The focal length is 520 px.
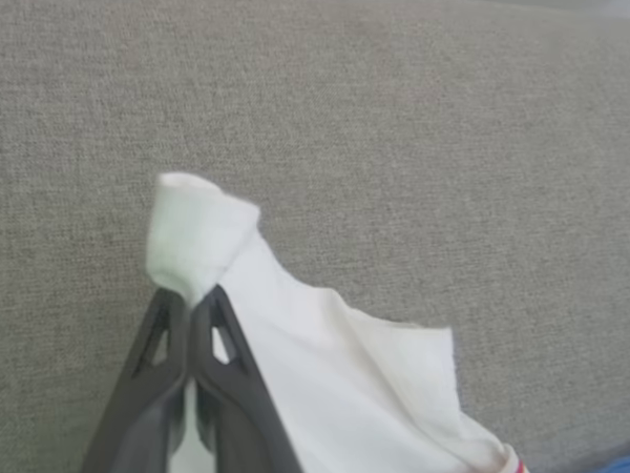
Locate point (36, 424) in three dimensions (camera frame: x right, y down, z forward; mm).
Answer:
(-69, 48, 115)

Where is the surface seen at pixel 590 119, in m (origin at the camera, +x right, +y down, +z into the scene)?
(0.119, -0.052, 0.267)

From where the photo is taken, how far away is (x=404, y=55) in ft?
0.731

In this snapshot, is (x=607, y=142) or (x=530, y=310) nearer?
(x=530, y=310)

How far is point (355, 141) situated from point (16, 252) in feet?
0.400

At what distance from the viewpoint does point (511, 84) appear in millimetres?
248

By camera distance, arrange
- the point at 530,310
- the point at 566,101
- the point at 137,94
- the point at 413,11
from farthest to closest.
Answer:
the point at 566,101, the point at 413,11, the point at 530,310, the point at 137,94

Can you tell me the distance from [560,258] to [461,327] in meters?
0.060

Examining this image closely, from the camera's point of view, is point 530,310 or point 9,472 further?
point 530,310

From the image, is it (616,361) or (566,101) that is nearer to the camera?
(616,361)

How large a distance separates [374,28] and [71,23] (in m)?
0.120

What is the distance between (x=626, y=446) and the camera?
21.8cm

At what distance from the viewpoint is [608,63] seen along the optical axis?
0.291m

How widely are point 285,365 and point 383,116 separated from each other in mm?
104

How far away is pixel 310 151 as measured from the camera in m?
0.182

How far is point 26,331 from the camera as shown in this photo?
11.9 cm

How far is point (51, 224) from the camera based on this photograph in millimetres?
131

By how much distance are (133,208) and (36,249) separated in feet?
0.102

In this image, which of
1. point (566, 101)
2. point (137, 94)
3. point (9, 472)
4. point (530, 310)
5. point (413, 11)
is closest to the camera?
point (9, 472)

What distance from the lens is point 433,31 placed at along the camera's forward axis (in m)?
0.237

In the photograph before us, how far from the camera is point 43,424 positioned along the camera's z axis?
0.116m

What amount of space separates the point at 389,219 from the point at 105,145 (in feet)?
0.325

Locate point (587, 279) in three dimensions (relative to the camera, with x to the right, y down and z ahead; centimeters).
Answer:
(10.3, 1.7, 23.0)
